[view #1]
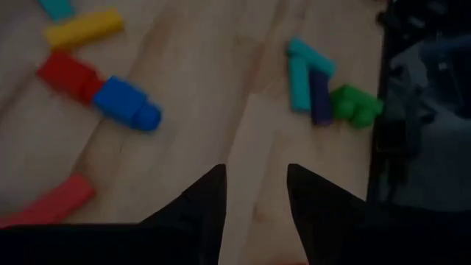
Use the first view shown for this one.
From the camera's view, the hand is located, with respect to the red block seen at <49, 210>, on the right.
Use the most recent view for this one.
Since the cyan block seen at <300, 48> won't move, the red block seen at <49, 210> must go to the right in the image to meet it.
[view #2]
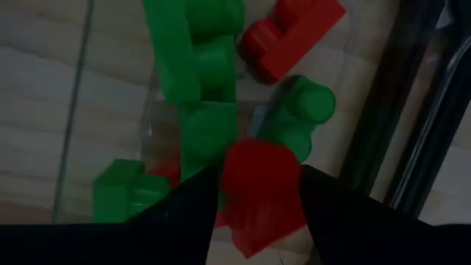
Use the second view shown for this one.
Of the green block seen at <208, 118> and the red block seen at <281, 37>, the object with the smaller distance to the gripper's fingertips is the green block.
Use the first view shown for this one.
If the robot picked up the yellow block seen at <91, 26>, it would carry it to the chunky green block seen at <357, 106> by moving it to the right in the frame.
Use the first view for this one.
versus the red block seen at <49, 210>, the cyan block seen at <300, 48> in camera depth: farther
